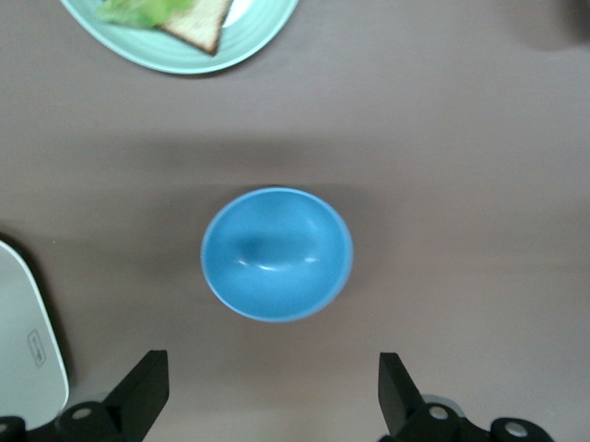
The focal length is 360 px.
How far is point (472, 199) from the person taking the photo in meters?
0.384

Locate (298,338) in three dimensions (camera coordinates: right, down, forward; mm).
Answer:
(0, 135, 425)

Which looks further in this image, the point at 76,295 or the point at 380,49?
the point at 76,295

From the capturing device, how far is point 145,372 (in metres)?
0.129

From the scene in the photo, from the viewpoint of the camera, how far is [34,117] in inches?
12.22

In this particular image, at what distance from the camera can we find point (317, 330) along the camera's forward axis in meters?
0.423

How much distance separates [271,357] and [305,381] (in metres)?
0.059

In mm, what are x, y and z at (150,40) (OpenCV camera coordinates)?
(-120, -151, 288)

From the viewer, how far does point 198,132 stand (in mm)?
330

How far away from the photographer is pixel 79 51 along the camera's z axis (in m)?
0.296

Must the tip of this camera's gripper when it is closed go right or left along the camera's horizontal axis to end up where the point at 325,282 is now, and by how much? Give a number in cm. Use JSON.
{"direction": "right", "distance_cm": 3.8}

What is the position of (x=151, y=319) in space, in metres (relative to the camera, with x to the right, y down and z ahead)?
(-0.162, 0.104, 0.394)

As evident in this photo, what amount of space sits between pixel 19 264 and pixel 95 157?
5.18 inches

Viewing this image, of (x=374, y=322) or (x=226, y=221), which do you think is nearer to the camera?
(x=226, y=221)

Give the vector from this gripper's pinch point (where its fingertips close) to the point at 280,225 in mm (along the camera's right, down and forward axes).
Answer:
(-7, -62, 195)

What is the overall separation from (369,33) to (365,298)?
27.5 centimetres

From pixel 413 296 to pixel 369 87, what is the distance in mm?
241

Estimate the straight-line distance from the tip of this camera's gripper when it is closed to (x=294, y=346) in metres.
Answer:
0.277

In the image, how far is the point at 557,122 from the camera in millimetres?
364

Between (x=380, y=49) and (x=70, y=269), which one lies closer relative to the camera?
(x=380, y=49)

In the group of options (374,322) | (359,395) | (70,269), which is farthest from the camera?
(359,395)

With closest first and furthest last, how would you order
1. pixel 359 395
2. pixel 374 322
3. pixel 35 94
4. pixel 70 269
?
pixel 35 94, pixel 70 269, pixel 374 322, pixel 359 395

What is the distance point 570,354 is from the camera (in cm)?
48.2

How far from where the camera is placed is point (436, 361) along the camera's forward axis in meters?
0.461

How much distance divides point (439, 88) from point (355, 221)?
0.499 feet

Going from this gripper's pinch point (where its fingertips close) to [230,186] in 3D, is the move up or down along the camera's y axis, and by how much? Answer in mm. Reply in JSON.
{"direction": "up", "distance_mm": 100}

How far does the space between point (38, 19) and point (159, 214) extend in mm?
183
